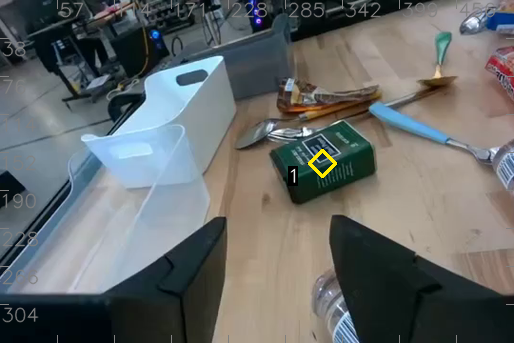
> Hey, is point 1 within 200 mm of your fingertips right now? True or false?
True.
